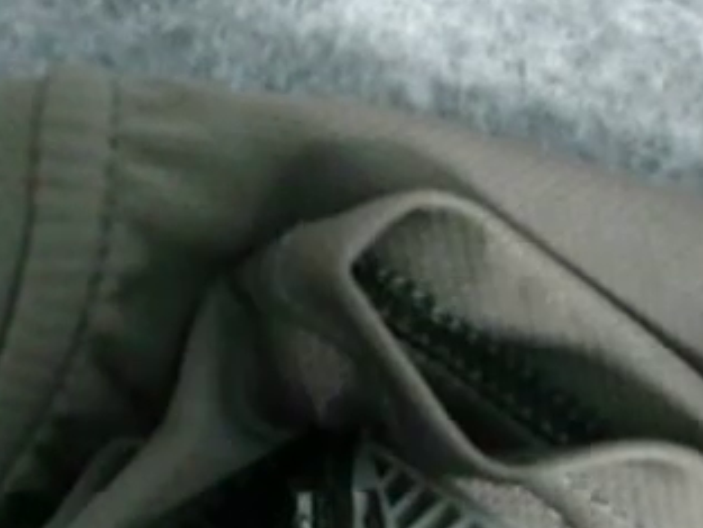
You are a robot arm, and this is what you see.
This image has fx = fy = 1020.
How far from the camera would you say point (643, 14) is? Answer: 4.1 inches
What's the 3D distance point (79, 279) to point (192, 317)? Answer: 0.5 inches
What's the distance to point (79, 279) from the camera position? Answer: 3.9 inches
How far from the camera would you say point (79, 30) is? Answer: 4.2 inches
How far into the scene is point (192, 317), counting from the camera? Answer: 4.1 inches
Estimate how far from the lens point (34, 1) is. Answer: 4.1 inches
How far does the camera sit from point (59, 189)? Answer: 3.8 inches
